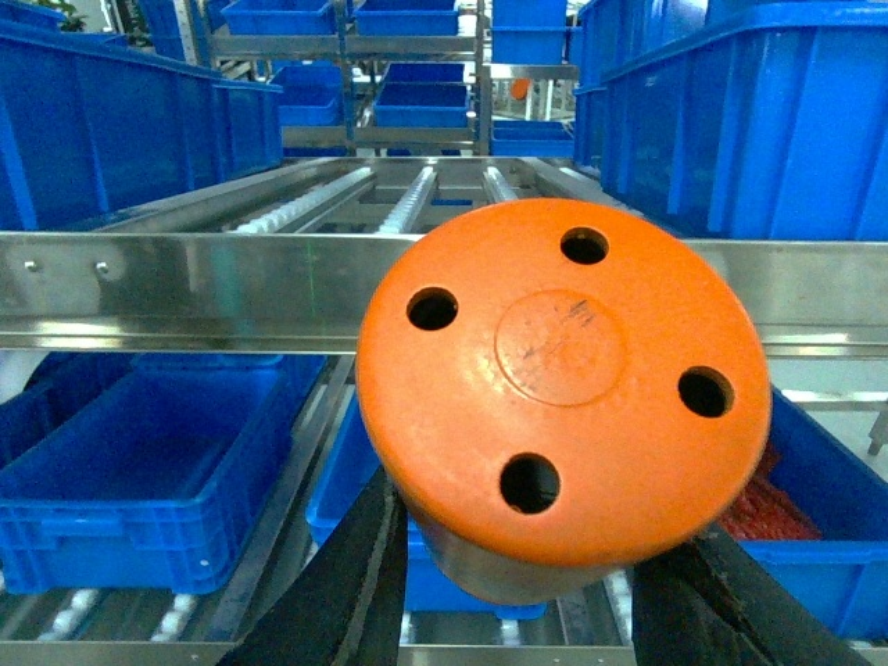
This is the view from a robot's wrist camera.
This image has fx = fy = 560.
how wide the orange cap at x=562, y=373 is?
1.9 in
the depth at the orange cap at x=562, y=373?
2.5 in
